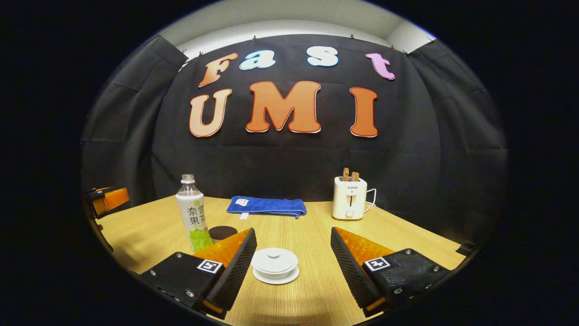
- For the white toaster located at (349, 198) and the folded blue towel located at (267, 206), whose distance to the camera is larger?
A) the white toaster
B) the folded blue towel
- B)
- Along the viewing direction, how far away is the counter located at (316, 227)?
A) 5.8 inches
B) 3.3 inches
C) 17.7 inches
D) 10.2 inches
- C)
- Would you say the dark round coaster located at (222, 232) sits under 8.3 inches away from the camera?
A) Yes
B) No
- B)
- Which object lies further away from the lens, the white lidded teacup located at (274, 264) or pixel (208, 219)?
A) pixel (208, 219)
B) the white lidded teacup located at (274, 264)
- A)
